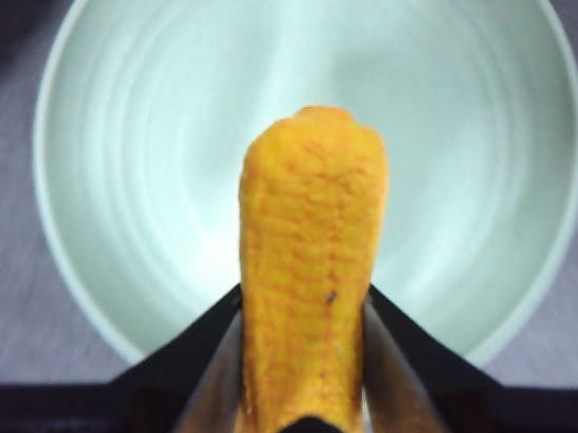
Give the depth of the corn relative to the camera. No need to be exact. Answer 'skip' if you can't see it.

Its depth is about 10 cm.

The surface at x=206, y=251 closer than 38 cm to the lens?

yes

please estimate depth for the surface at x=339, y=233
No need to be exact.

Maybe 10 cm.

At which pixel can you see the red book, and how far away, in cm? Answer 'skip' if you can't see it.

skip

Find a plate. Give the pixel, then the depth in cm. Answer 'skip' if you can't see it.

x=462, y=91, 19 cm

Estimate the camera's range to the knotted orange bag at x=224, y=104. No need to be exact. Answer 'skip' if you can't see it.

skip

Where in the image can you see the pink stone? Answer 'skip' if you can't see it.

skip

